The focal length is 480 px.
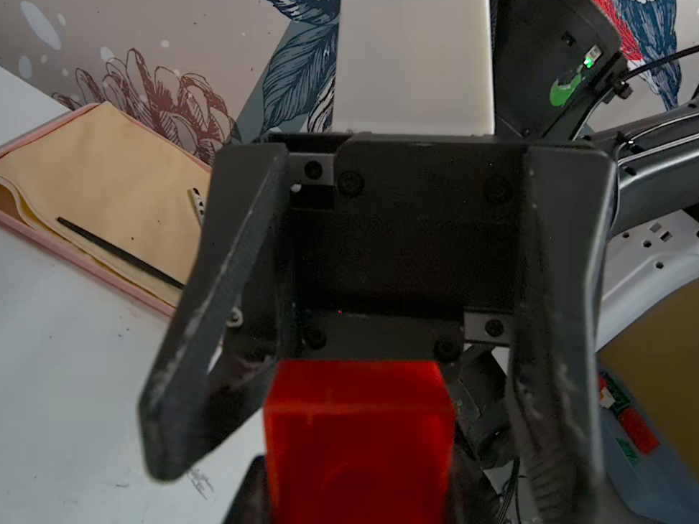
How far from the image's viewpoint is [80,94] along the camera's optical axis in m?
0.664

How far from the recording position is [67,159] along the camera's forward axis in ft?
1.697

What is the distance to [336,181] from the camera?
0.139 meters

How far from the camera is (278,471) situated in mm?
80

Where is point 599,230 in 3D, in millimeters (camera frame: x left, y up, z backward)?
(-49, 6, -95)

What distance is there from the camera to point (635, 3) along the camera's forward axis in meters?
0.585

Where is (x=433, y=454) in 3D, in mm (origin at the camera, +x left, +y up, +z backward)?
(-13, -27, -80)

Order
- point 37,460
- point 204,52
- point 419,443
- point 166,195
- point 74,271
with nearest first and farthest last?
1. point 419,443
2. point 37,460
3. point 74,271
4. point 166,195
5. point 204,52

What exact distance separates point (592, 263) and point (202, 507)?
1.184ft

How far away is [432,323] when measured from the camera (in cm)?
14.6

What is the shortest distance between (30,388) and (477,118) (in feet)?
1.189

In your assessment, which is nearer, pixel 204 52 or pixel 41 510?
pixel 41 510

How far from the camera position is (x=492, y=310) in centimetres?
14.3

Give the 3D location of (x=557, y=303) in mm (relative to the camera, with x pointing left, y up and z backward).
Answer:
(-37, -6, -88)

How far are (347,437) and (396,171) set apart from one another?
0.251 ft

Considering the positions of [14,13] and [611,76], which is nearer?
[611,76]

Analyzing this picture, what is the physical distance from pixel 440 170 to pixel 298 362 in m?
0.068

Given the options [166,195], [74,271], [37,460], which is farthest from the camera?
[166,195]

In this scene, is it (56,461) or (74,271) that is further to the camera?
(74,271)

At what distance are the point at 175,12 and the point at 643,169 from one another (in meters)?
0.577

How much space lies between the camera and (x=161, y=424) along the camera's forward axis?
8.9 centimetres

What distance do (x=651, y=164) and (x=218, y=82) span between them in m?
0.546

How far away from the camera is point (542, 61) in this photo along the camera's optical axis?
0.663 feet
